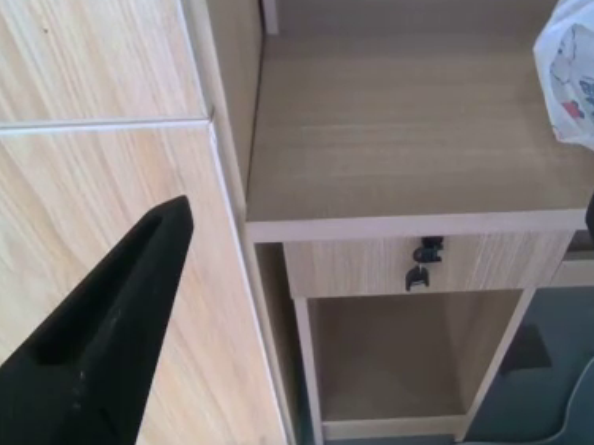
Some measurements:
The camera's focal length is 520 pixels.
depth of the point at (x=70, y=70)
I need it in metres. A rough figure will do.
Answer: 0.39 metres
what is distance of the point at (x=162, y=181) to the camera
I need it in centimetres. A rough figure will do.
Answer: 46 centimetres
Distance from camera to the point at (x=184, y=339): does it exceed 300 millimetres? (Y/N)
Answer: Y
